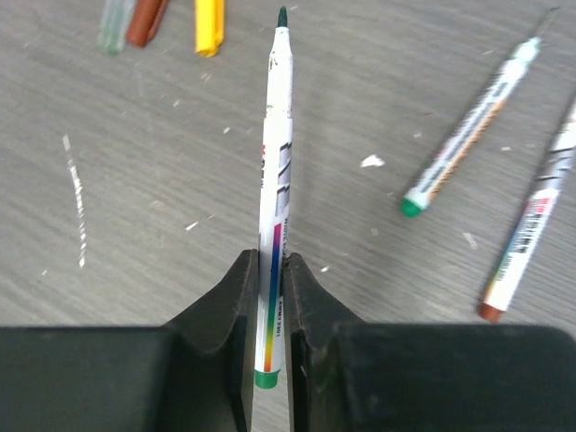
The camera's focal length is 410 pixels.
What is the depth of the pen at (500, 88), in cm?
21.0
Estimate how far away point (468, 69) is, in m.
0.209
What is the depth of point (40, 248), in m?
0.245
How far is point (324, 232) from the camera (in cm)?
21.9
